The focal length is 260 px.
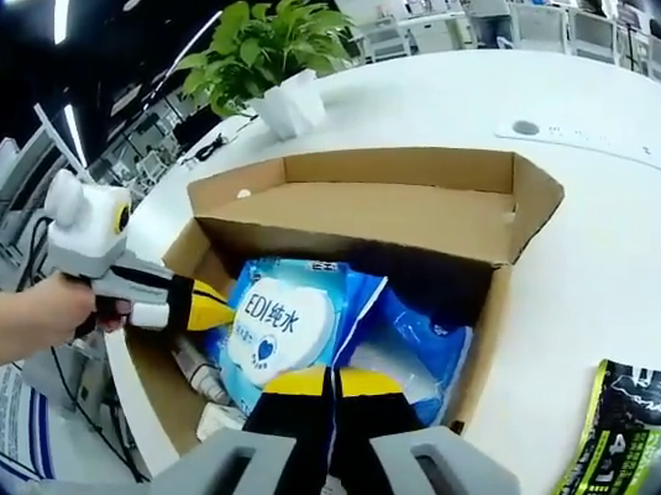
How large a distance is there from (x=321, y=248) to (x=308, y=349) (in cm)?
6.2

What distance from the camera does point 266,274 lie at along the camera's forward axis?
202 millimetres

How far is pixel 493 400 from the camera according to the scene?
0.12 m

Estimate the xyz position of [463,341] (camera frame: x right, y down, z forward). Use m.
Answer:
(0.065, 0.046, 0.110)

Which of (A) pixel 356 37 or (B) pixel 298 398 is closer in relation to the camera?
(B) pixel 298 398

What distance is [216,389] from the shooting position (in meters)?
0.19

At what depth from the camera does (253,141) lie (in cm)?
69.0

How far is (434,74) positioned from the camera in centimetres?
49.2

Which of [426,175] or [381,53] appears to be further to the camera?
[381,53]

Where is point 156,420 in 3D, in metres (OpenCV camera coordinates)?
(-0.219, 0.215, 0.216)

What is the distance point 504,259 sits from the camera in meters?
0.09

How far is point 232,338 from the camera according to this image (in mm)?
180

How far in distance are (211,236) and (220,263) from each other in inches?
1.56

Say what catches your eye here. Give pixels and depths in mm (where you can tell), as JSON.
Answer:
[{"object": "potted plant", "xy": [276, 53], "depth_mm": 381}, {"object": "green-black packet", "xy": [622, 436]}, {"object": "white tube", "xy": [202, 374], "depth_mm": 196}, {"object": "brown shoe box", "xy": [498, 331]}, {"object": "white table", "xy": [628, 207]}]

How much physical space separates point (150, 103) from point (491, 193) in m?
7.04

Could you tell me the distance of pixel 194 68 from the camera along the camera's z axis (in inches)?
15.29

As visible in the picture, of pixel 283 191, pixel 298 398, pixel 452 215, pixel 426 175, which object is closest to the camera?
pixel 298 398

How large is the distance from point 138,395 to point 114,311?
21.8 cm
